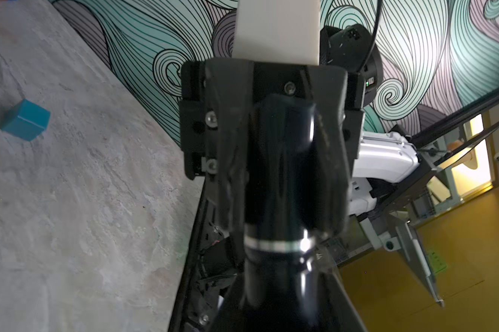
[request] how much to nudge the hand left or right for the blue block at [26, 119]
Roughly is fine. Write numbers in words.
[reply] Two hundred ninety-six millimetres left.
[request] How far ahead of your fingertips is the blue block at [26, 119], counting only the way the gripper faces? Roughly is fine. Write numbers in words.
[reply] Two hundred seven millimetres.
